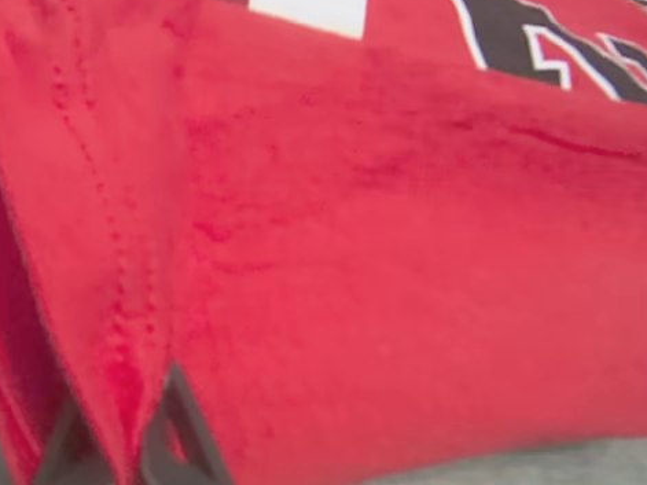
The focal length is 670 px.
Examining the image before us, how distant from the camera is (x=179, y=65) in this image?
0.14 meters

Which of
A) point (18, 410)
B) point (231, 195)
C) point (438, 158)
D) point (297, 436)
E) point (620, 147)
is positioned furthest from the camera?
point (620, 147)

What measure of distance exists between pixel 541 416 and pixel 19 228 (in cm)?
10.5

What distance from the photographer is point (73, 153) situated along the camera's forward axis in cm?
11.0

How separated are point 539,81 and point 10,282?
15.1 cm

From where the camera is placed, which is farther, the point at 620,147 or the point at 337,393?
the point at 620,147

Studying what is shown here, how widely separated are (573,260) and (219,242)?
0.283 feet

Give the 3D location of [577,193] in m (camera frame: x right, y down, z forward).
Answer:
(0.058, -0.011, 0.182)

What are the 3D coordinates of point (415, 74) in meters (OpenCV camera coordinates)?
(0.019, -0.036, 0.163)

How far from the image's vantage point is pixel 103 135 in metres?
0.12

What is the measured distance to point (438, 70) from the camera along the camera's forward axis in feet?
0.55

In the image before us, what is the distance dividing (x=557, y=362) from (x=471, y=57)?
8.4 cm

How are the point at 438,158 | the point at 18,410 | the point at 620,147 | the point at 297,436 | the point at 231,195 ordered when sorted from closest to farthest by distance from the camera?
the point at 18,410 → the point at 297,436 → the point at 231,195 → the point at 438,158 → the point at 620,147

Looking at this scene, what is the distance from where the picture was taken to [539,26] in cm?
22.0

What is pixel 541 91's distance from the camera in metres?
0.18

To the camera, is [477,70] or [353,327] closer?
[353,327]

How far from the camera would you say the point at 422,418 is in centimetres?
12.7

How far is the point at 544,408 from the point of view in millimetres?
144

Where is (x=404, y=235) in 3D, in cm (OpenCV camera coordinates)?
(1.6, -0.1, 15.0)

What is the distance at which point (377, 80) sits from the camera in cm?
15.8

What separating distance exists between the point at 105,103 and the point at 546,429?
10.5 cm

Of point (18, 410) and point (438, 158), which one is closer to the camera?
point (18, 410)
